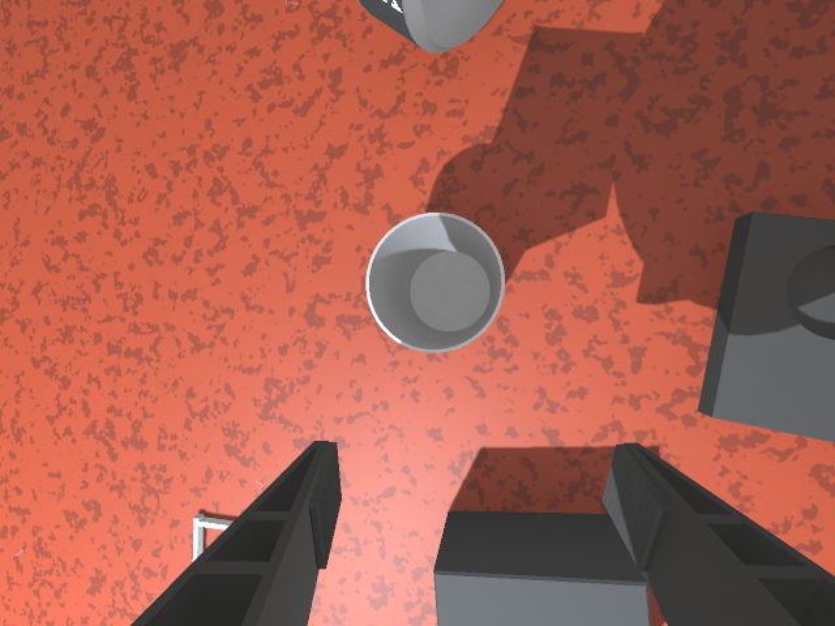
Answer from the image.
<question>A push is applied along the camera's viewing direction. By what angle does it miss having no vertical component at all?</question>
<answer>Roughly 78 deg.</answer>
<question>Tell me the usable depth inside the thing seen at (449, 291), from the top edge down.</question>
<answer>Roughly 44 mm.</answer>
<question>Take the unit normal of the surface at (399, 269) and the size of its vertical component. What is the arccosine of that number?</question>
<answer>Roughly 83 deg.</answer>
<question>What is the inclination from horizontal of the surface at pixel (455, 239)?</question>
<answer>Roughly 83 deg.</answer>
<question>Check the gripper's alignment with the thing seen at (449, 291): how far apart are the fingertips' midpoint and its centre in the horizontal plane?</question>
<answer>Roughly 51 mm.</answer>
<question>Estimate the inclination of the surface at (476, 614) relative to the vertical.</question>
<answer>Roughly 90 deg.</answer>
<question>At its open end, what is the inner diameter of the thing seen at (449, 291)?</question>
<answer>Roughly 43 mm.</answer>
